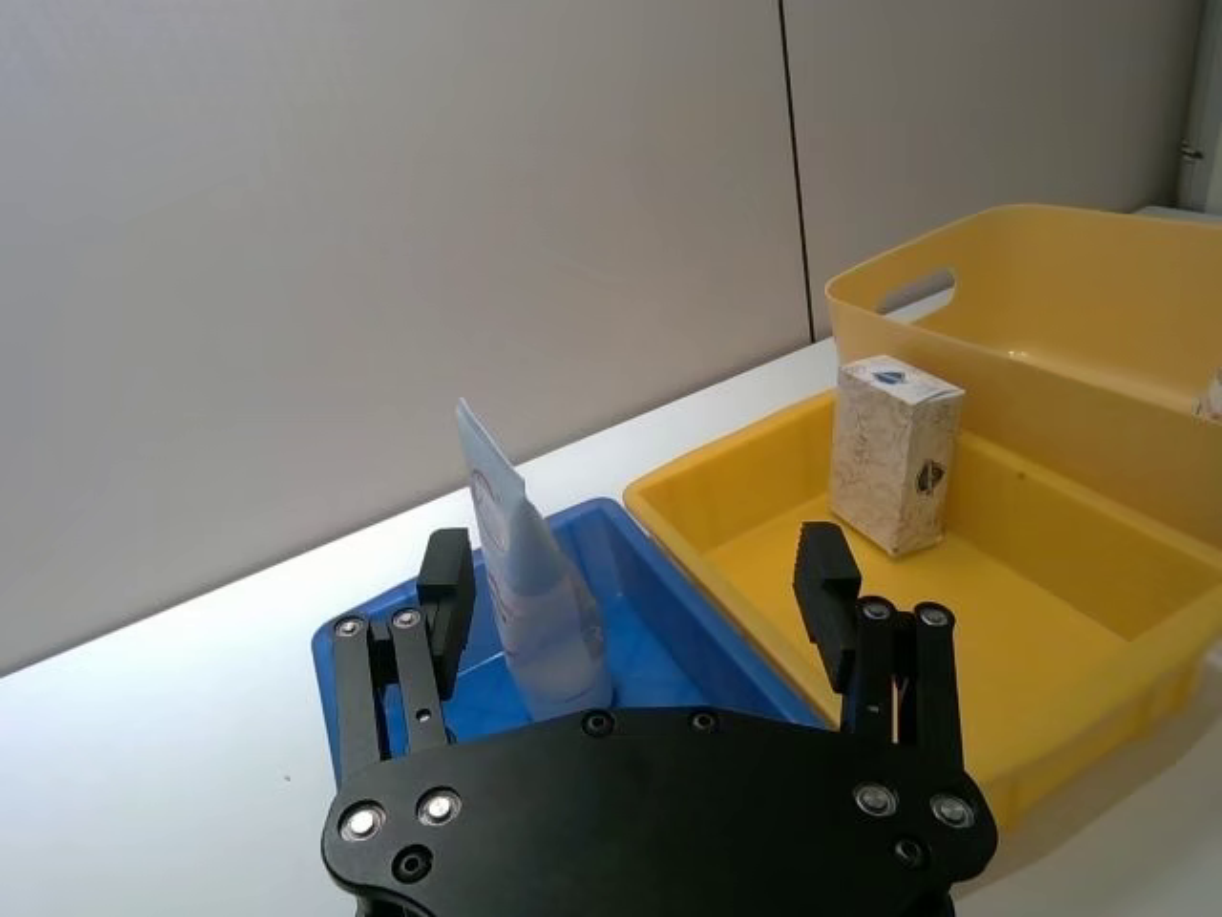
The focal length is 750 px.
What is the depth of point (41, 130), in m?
0.397
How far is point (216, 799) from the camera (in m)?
0.393
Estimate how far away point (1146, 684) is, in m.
0.261
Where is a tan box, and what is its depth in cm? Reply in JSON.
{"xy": [898, 411], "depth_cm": 39.1}
